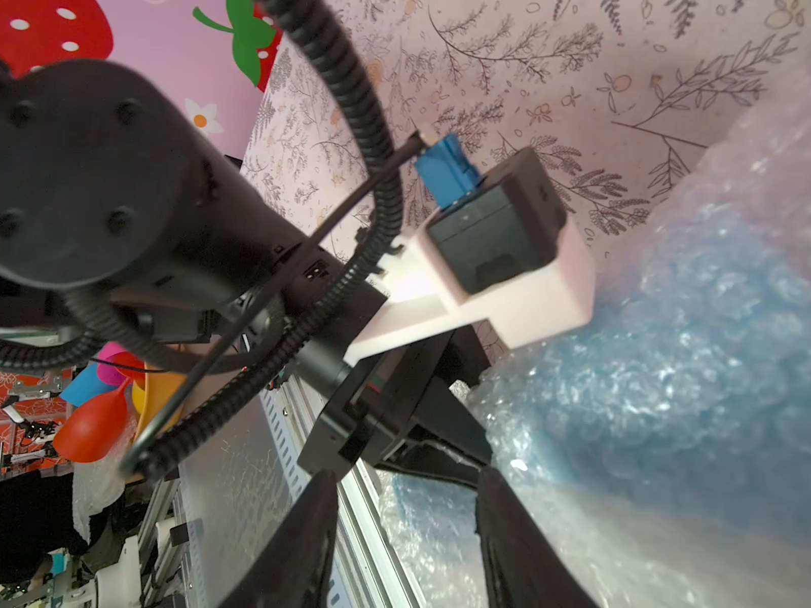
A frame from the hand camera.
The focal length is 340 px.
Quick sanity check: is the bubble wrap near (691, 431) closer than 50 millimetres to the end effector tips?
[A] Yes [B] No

[B] No

